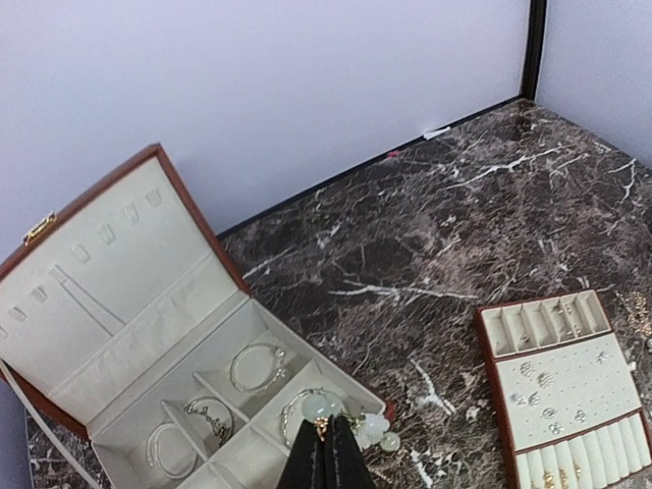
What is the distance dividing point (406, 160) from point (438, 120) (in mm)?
155

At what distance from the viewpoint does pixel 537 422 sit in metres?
0.237

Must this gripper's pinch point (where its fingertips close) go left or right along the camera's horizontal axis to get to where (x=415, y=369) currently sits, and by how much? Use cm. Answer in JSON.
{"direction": "right", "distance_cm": 9.3}

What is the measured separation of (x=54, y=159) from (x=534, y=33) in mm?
926

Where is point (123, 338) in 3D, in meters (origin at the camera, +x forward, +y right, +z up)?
(0.275, -0.175, -0.084)

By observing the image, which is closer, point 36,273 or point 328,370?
point 36,273

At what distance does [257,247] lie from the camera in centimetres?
46.7

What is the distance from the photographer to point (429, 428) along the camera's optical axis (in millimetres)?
278

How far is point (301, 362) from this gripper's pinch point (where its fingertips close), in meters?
0.252

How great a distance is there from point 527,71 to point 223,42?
70.7 cm

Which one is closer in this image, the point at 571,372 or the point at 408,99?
the point at 571,372

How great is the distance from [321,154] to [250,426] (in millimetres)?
404

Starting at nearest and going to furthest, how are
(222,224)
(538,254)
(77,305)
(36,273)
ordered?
(36,273) < (77,305) < (538,254) < (222,224)

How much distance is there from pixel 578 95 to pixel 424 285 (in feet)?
2.113

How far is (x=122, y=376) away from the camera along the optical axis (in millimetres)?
280

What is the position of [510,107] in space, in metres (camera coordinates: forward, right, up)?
(0.632, 0.416, 0.298)

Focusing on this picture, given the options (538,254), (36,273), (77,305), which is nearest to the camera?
(36,273)

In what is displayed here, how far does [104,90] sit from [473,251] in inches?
18.87

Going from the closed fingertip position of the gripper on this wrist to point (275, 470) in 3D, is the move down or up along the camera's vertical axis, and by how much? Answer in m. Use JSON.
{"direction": "down", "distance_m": 0.147}

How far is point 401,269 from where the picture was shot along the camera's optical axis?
40.4 cm

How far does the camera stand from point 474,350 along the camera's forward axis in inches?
12.59

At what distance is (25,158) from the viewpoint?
11.98 inches

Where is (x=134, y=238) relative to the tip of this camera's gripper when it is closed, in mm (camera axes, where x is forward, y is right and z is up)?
(173, -155, 60)

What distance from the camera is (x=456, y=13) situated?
48.7 cm

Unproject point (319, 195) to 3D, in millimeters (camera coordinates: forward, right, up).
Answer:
(520, 3, 76)

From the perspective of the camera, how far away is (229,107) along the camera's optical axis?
16.37 inches
